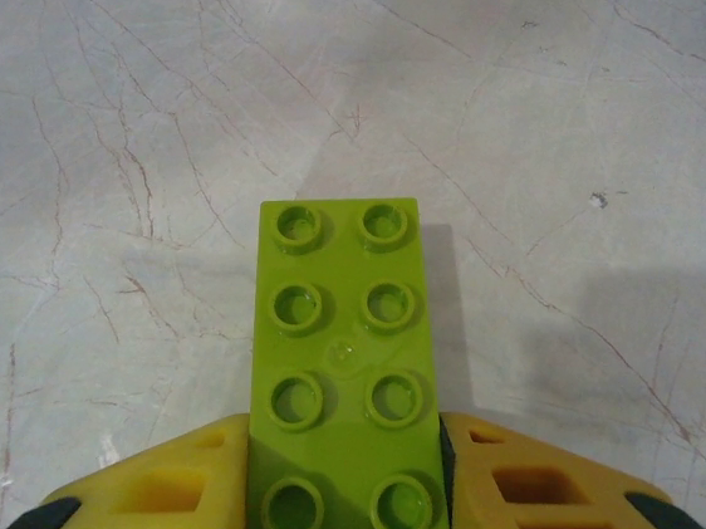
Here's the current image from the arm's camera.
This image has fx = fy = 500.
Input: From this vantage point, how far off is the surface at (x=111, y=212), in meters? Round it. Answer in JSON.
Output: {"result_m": 0.12}
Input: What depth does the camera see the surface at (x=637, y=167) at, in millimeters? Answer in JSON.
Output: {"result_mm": 125}
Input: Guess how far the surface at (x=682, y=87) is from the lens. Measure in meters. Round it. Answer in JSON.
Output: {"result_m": 0.14}
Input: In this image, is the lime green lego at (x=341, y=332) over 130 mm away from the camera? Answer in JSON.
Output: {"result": false}
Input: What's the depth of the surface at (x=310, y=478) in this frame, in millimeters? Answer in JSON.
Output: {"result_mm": 77}
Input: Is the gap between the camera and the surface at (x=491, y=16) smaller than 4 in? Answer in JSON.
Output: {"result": false}
